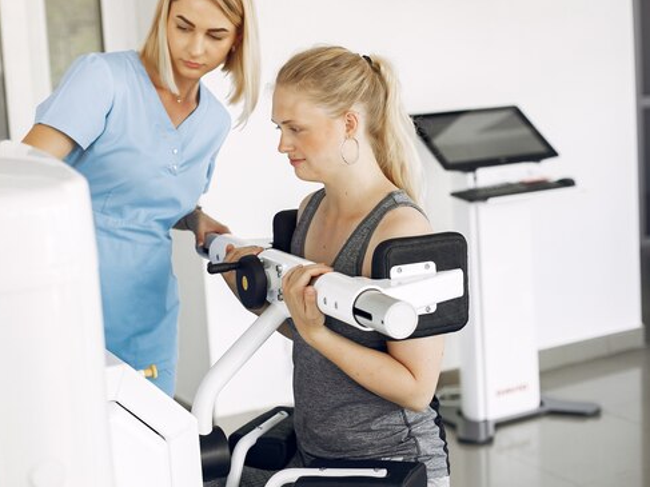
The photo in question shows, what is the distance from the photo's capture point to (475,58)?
4461 millimetres

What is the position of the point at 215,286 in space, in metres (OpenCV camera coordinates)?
(-0.40, 0.16, 3.98)

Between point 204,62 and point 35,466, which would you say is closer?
point 35,466

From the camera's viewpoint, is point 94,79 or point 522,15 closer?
point 94,79

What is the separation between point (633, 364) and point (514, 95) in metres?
1.31

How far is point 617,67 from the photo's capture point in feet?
15.9

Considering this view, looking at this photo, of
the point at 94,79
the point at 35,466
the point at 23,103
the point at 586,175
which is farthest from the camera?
the point at 586,175

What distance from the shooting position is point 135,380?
1.16 meters

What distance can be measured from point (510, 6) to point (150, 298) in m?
2.80

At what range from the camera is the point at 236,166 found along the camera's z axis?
397 cm

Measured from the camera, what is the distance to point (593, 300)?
4.93 m

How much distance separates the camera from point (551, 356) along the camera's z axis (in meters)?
4.80

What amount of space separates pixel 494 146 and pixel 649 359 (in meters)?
1.43

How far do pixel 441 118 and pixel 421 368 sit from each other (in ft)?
8.45

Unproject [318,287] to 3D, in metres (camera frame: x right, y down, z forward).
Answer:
(-0.01, 0.05, 1.32)

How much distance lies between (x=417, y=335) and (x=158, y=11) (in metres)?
1.11

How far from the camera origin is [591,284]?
4913 millimetres

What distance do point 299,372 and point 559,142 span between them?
10.2ft

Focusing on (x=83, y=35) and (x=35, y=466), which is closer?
(x=35, y=466)

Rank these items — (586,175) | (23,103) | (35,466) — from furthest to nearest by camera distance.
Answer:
1. (586,175)
2. (23,103)
3. (35,466)

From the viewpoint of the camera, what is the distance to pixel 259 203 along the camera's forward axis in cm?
404

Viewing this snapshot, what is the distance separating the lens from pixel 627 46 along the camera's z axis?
16.0ft

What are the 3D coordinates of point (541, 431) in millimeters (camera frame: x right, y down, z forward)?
(802, 698, 4017)
